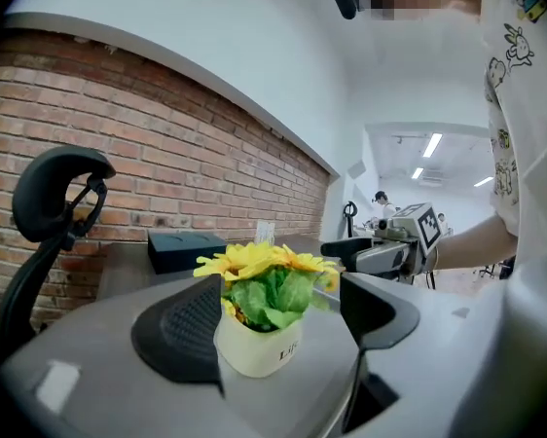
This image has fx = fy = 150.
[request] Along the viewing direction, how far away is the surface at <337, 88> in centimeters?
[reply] 111.9
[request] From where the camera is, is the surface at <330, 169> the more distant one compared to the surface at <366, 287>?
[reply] yes
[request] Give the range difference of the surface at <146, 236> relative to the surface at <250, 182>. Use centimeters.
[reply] -32.1
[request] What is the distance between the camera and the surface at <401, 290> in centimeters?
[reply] 6.3
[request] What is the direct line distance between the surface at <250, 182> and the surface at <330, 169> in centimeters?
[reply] 92.0
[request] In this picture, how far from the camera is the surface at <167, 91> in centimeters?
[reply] 37.3
